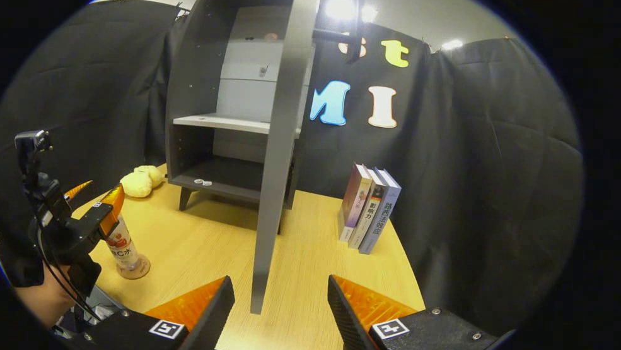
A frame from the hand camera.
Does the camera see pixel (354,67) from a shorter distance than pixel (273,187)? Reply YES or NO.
NO.

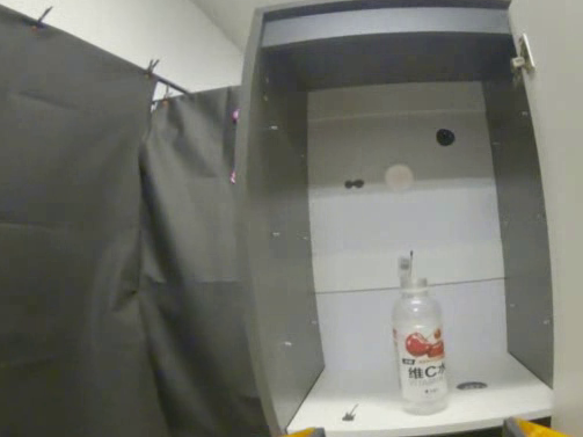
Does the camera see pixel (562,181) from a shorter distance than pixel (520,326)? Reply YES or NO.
YES.

